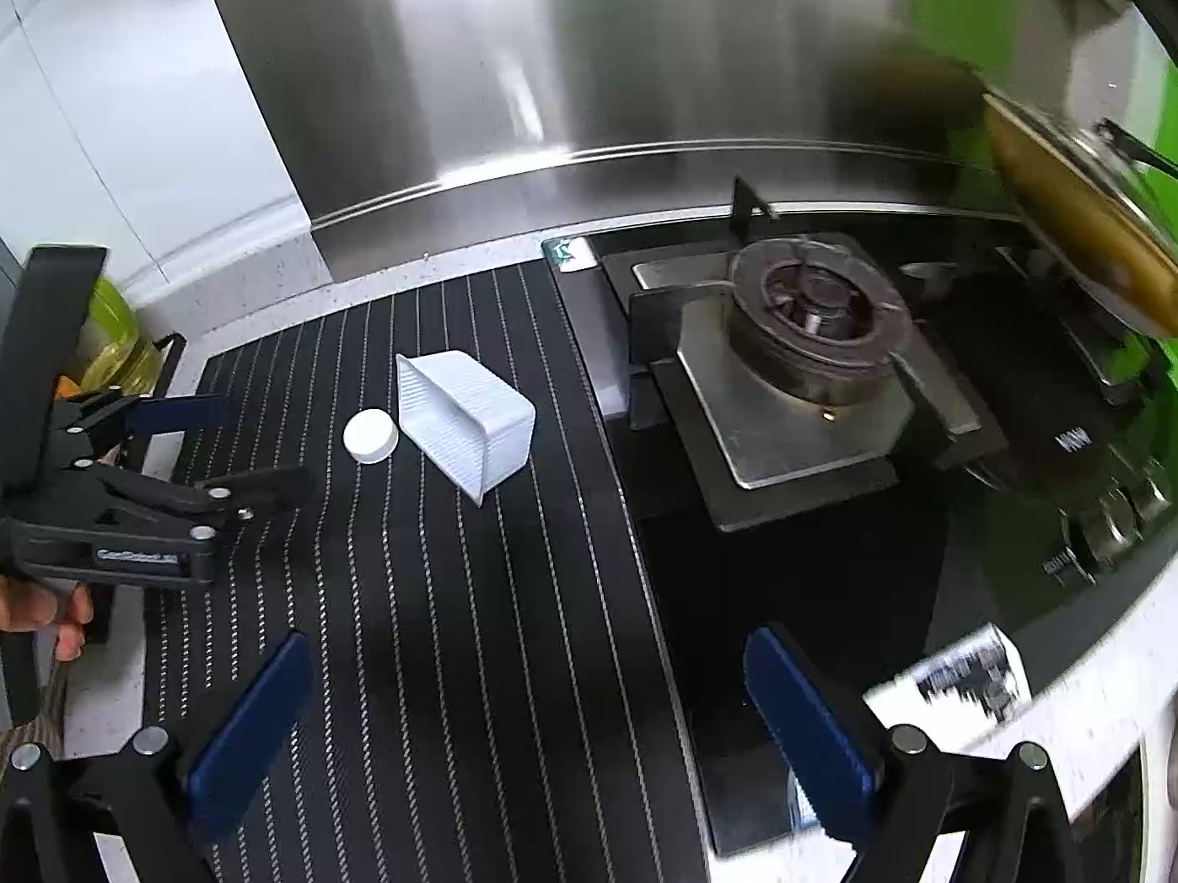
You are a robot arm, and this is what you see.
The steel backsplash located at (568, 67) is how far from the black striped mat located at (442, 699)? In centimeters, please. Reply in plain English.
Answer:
Straight-line distance, the black striped mat located at (442, 699) to the steel backsplash located at (568, 67): 42.1 cm.
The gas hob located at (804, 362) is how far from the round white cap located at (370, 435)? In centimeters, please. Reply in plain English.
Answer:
Straight-line distance, the round white cap located at (370, 435) to the gas hob located at (804, 362): 24.7 cm.
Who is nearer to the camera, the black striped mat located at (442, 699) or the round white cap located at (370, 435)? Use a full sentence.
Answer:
The nearer to the camera, of the black striped mat located at (442, 699) and the round white cap located at (370, 435), is the black striped mat.
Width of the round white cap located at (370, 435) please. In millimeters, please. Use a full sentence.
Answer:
The round white cap located at (370, 435) has a width of 33 mm.
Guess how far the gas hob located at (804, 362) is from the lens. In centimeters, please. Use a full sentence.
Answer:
Seen from the camera, the gas hob located at (804, 362) lies at a depth of 24.2 cm.
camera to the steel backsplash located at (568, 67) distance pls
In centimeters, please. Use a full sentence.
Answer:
The z-distance from the camera to the steel backsplash located at (568, 67) is 29.1 cm.
